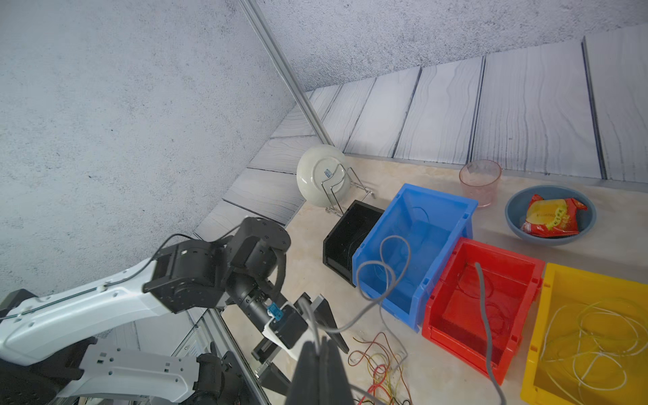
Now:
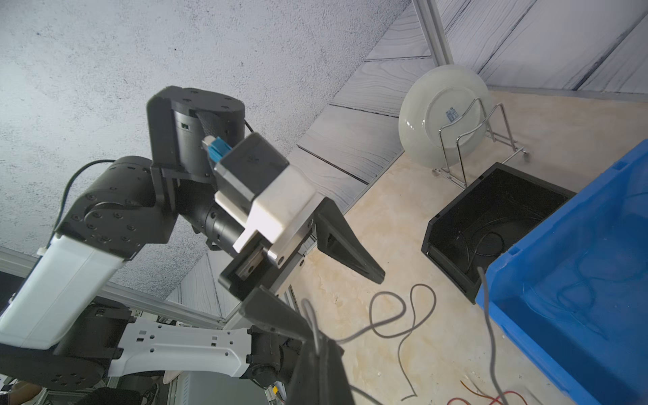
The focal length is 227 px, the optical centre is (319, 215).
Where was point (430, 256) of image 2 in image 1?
[328, 265]
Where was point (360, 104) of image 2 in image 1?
[271, 166]
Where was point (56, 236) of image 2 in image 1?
moved
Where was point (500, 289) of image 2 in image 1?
[364, 272]
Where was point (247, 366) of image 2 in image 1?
[192, 392]
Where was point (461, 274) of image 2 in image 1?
[346, 270]
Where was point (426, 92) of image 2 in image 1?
[310, 160]
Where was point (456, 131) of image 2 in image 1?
[331, 183]
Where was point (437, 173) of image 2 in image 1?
[329, 210]
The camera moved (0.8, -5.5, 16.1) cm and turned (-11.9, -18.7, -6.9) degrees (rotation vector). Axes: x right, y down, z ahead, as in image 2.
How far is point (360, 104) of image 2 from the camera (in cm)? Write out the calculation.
Same point in image 1: (271, 166)
Lens distortion: small, but non-square pixels can throw off triangulation
Depth ≈ 58.7 cm
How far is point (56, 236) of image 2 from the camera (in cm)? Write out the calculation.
Same point in image 1: it moved, so can't triangulate
Depth ≈ 19.6 cm
